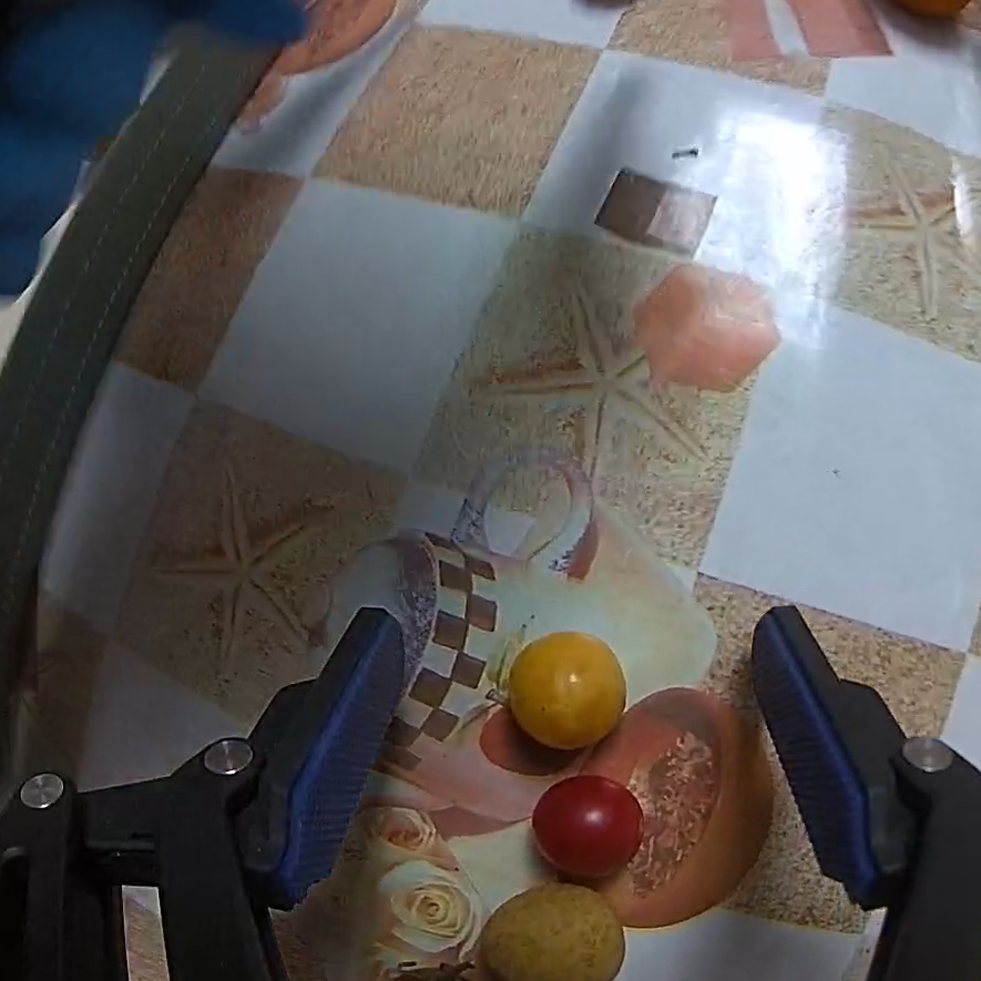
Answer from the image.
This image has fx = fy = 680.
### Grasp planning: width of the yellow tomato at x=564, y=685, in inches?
0.8 inches

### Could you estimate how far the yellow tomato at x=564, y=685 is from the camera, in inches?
4.5 inches

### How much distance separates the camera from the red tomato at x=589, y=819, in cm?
10.8 centimeters

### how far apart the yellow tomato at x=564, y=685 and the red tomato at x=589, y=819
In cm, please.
2.6 centimeters

